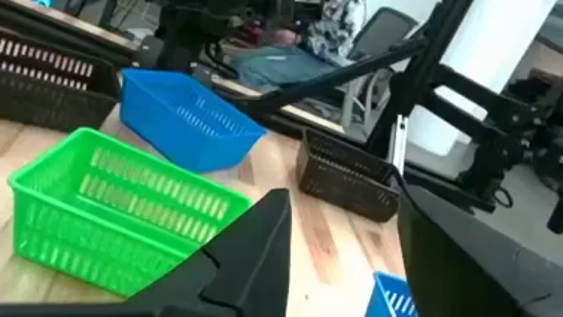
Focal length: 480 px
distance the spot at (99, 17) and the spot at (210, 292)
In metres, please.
3.183
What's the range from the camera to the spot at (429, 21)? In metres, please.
0.765
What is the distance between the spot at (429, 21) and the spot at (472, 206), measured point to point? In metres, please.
0.355
